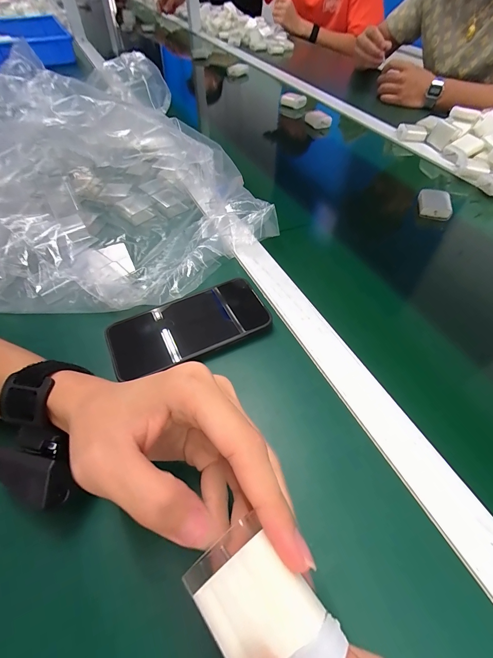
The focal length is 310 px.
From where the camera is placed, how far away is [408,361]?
1357 mm

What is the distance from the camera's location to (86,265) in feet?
1.171

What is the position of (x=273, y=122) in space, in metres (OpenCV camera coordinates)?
(0.174, -1.329, 2.014)

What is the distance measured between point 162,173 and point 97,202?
114 millimetres

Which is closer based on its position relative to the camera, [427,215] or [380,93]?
[427,215]

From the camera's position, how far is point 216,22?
1099mm

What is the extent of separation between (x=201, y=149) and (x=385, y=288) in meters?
1.150

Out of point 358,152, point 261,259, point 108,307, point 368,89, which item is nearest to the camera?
point 108,307

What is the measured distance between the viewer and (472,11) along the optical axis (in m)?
0.755

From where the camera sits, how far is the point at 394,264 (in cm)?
127.5

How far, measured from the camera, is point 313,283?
1287 mm

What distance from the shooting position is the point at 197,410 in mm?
150

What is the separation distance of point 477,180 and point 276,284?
421 mm

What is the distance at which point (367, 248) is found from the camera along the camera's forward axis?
120.0cm

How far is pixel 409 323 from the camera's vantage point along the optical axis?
4.570 ft

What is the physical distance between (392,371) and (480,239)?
3.498 feet

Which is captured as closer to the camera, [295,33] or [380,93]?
[380,93]

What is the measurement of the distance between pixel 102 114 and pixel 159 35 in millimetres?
1306

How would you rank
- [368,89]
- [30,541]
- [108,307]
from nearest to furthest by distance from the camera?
1. [30,541]
2. [108,307]
3. [368,89]

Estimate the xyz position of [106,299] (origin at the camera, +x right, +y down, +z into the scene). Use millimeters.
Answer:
(-152, -32, 340)

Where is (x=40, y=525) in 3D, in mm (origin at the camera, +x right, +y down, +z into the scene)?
(-148, 141, 225)

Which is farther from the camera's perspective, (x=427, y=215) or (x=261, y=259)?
(x=427, y=215)

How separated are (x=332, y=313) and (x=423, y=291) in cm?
119.0
